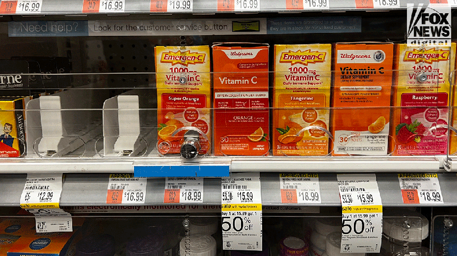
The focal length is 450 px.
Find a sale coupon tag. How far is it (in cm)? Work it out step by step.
Location: (241, 211)
Edge pixels: (241, 173), (242, 249)
Apparent span = √((242 − 241)² + (249 − 173)²) = 76 px
Physical span ≈ 10.1 cm
Depth = focal length × physical span / apparent span = 450 × 10.1 / 76 = 59.8 cm
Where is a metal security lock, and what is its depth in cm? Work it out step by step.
Location: (190, 145)
Edge pixels: (187, 158), (194, 130)
Apparent span = √((194 − 187)² + (158 − 130)²) = 29 px
Physical span ≈ 3.7 cm
Depth = focal length × physical span / apparent span = 450 × 3.7 / 29 = 57.4 cm
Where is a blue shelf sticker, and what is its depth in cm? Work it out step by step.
Location: (181, 171)
Edge pixels: (133, 172), (229, 171)
Apparent span = √((229 − 133)² + (172 − 171)²) = 96 px
Physical span ≈ 12.2 cm
Depth = focal length × physical span / apparent span = 450 × 12.2 / 96 = 57.2 cm
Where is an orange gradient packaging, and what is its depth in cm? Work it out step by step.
Location: (362, 98)
Edge pixels: (358, 154), (366, 42)
Apparent span = √((366 − 358)² + (154 − 42)²) = 112 px
Physical span ≈ 14.5 cm
Depth = focal length × physical span / apparent span = 450 × 14.5 / 112 = 58.3 cm
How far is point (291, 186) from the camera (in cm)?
59.9
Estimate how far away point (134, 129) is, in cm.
61.6
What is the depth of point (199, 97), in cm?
59.7
